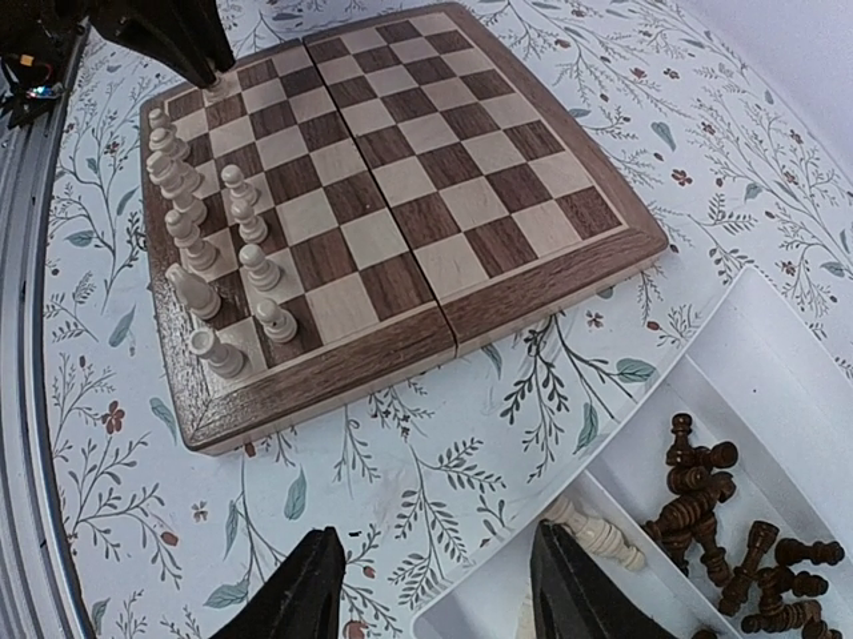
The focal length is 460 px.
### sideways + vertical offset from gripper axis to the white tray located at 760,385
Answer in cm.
Move the gripper 20.3 cm to the right and 4.7 cm down.

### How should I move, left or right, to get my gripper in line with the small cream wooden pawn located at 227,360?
Pretty sure it's left.

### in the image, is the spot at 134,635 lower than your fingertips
Yes.

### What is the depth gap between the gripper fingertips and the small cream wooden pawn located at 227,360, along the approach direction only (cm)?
10.9 cm more.

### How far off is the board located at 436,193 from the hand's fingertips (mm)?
The board located at 436,193 is 195 mm away.

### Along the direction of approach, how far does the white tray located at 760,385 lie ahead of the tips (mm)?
About 123 mm, forward only.

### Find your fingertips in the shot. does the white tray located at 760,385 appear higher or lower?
The white tray located at 760,385 is higher in the shot.

